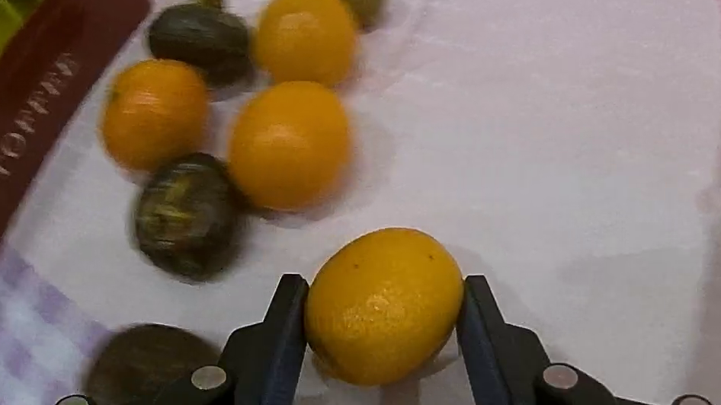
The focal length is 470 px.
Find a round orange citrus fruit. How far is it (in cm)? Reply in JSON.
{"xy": [386, 305], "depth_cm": 9.6}
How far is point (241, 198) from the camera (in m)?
0.135
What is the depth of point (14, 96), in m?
0.141
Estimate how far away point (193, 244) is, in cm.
12.5
